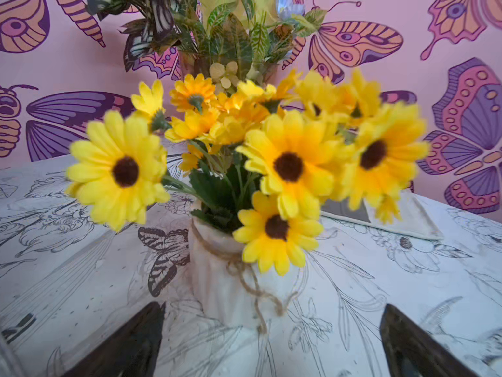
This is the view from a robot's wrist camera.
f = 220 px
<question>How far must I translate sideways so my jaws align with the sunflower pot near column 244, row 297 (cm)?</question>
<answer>left 1.8</answer>
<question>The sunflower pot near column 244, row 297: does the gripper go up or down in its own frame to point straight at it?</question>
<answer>down</answer>
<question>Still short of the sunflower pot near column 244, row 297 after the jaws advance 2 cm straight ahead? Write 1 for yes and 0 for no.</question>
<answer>1</answer>
